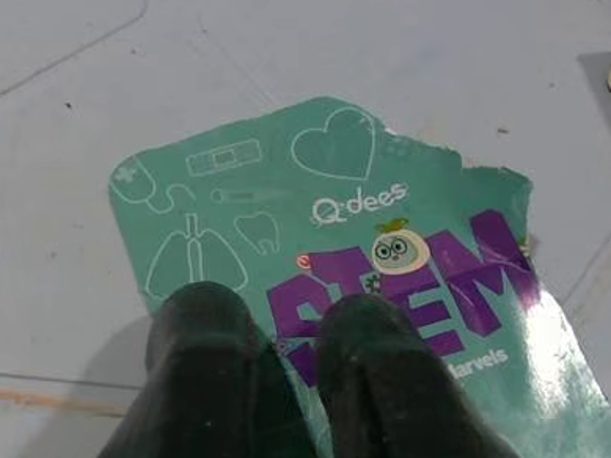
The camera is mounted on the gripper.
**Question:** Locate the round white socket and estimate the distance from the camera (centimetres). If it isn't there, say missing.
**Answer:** missing

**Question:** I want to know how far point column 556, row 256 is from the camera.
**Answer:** 13.9 centimetres

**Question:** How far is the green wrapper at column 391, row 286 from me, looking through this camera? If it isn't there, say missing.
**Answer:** 12.2 centimetres

